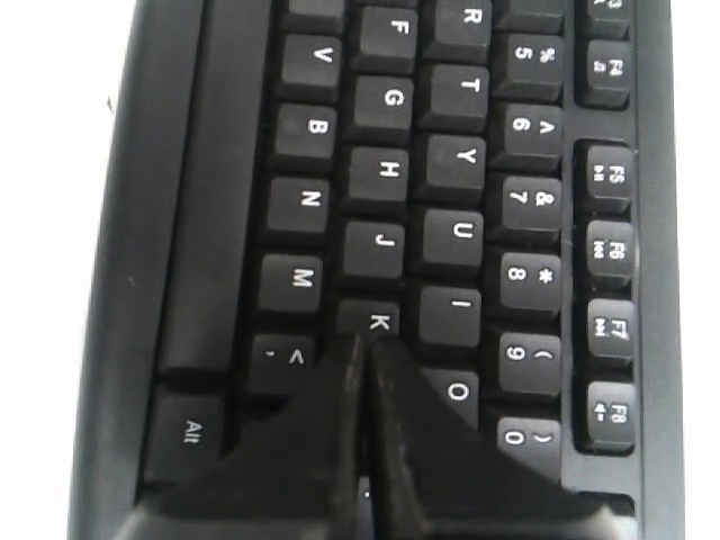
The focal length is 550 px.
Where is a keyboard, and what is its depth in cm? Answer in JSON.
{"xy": [439, 173], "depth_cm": 13.8}
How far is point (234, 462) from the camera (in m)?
0.07
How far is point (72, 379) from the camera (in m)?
0.15
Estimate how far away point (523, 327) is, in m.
0.13
